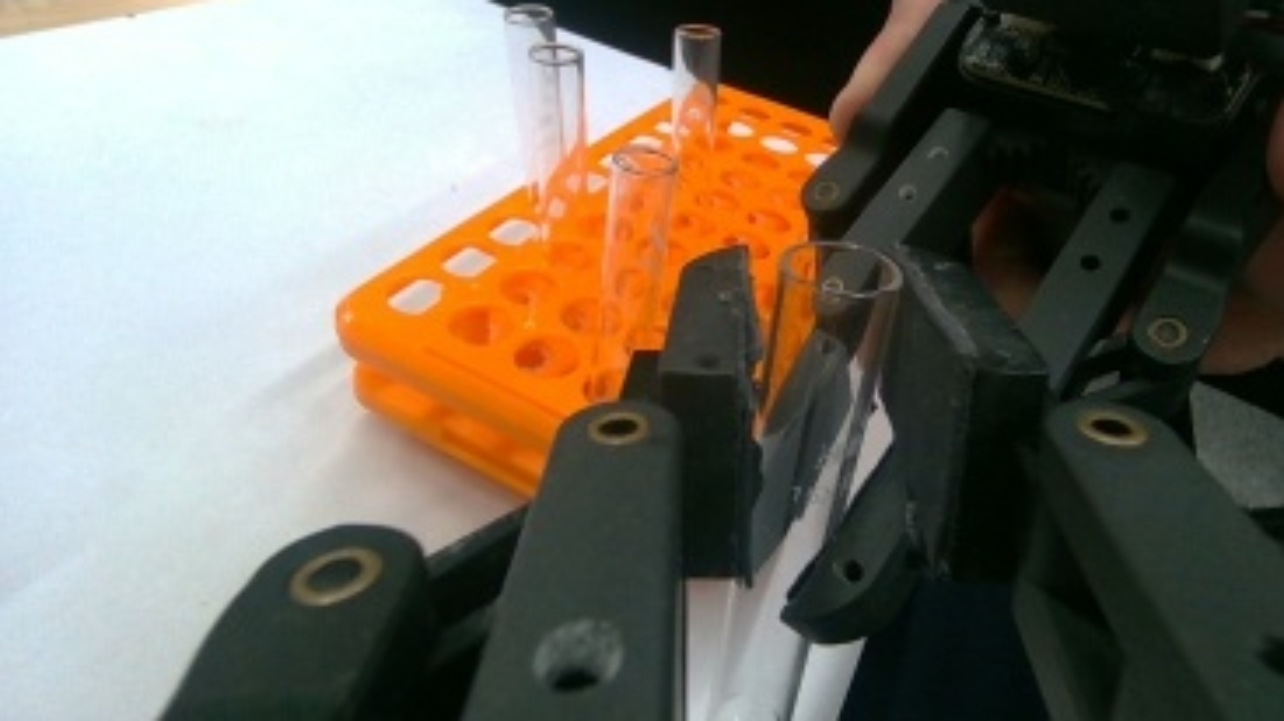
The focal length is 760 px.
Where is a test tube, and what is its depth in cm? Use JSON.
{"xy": [645, 169], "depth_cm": 17.6}
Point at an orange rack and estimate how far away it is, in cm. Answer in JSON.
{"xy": [467, 327], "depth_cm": 22.2}
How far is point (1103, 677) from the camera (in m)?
0.06
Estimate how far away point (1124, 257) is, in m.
0.12
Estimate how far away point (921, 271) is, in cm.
9.1
